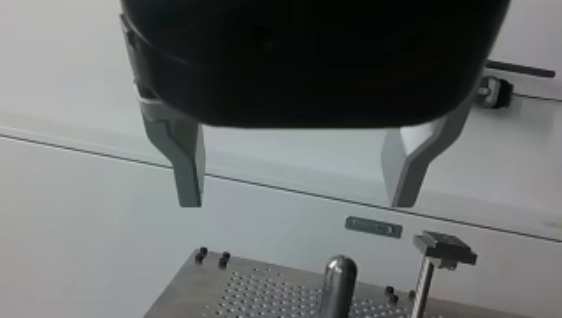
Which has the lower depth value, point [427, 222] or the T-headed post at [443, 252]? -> The T-headed post at [443, 252].
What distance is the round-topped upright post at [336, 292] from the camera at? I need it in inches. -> It's roughly 7.7 inches from the lens.
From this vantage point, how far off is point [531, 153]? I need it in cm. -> 134.4 centimeters.
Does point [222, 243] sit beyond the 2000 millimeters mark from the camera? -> no
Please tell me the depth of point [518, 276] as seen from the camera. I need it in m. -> Roughly 1.132 meters.
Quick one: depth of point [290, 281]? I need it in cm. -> Its depth is about 63.8 centimeters.
